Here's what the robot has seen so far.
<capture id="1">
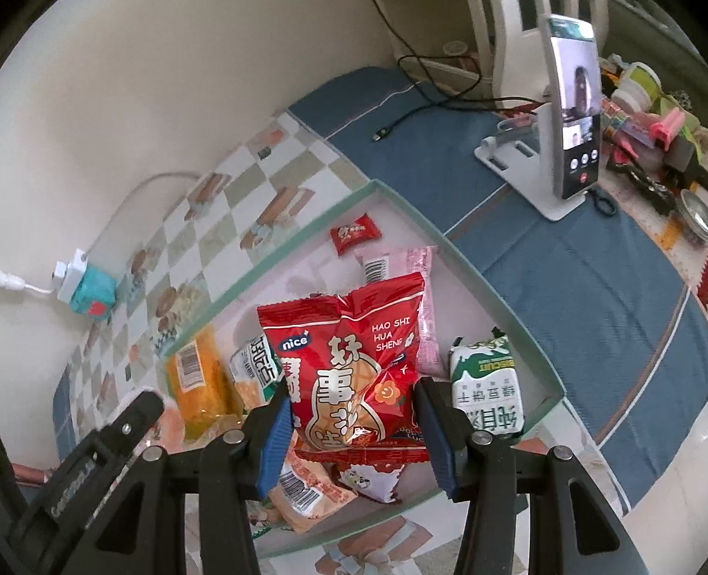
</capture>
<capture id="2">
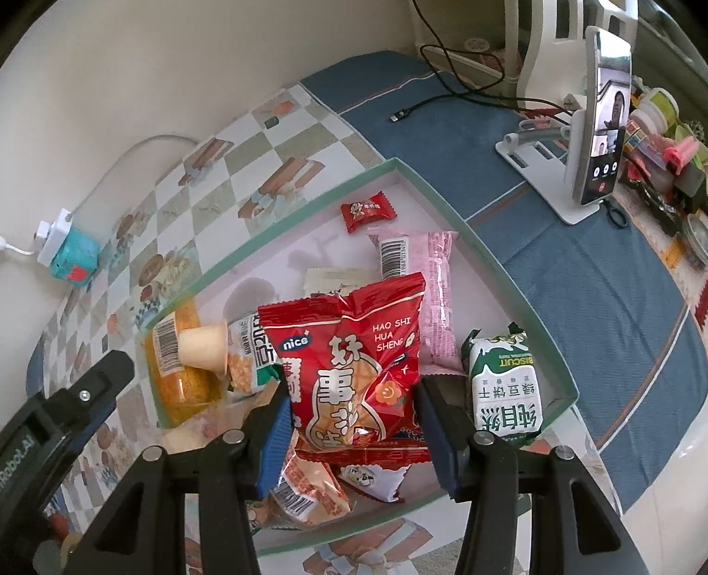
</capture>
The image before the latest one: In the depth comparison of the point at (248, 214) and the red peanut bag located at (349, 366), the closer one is the red peanut bag located at (349, 366).
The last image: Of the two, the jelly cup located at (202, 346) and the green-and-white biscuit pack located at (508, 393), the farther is the jelly cup.
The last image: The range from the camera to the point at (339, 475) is 0.149 m.
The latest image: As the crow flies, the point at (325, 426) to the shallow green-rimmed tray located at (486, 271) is 0.153 m.
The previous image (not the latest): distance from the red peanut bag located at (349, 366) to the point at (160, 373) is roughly 0.323 m
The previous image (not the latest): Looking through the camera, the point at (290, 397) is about 0.100 m away.
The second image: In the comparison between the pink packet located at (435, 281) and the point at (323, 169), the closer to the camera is the pink packet located at (435, 281).
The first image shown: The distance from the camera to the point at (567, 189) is 0.185 m.
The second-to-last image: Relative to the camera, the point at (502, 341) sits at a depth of 0.160 m.
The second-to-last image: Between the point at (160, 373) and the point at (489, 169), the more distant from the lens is the point at (160, 373).
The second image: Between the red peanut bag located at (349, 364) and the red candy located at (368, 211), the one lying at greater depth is the red candy.
